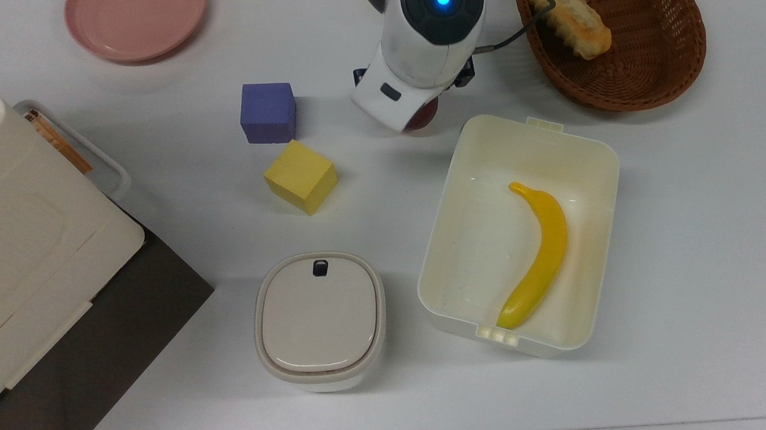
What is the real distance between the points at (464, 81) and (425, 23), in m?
0.285
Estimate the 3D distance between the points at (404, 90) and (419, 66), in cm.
8.1
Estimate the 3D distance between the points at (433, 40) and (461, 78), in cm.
26.0
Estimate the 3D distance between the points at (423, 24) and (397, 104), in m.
0.148
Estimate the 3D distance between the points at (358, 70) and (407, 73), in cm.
15.1
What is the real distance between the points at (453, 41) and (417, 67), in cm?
5.9
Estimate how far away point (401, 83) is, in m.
0.669
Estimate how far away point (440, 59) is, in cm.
56.9
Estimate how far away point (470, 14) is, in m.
0.544
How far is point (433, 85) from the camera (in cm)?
65.9
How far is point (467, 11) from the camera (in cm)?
54.3
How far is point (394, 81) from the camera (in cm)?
67.0
